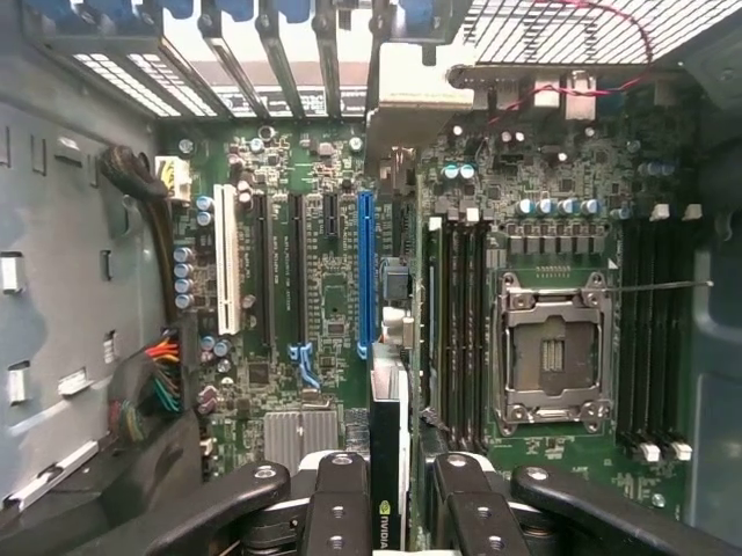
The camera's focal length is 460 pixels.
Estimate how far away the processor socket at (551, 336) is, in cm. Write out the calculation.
Real span: about 8.4 cm
Endpoints: (551, 289), (551, 422)
Span in pixels = 422 - 289 = 133 px
Depth = focal length * real span / span in pixels = 460 * 8.4 / 133 = 29.1 cm
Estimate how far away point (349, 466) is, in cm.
10.7
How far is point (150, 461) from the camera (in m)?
0.20
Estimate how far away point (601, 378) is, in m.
0.29
